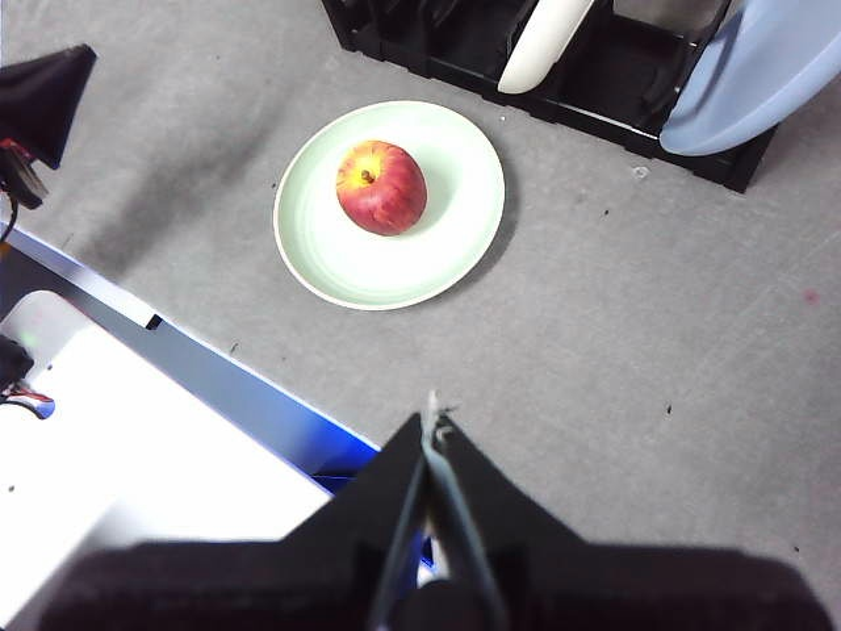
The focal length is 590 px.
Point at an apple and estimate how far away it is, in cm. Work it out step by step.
Pixel: (381, 187)
Opposite edges: (339, 171), (425, 205)
Span in pixels = √((425 - 339)² + (205 - 171)²) = 92 px
Actual span ≈ 7.2 cm
Distance from the camera = focal length · actual span / span in pixels = 590 · 7.2 / 92 = 46.2 cm
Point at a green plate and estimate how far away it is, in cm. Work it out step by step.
Pixel: (355, 268)
Opposite edges: (307, 287), (471, 123)
Span in pixels = √((471 - 307)² + (287 - 123)²) = 232 px
Actual span ≈ 19.9 cm
Distance from the camera = focal length · actual span / span in pixels = 590 · 19.9 / 232 = 50.6 cm
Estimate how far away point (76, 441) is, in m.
0.49
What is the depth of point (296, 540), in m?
0.07
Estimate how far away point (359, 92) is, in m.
0.57
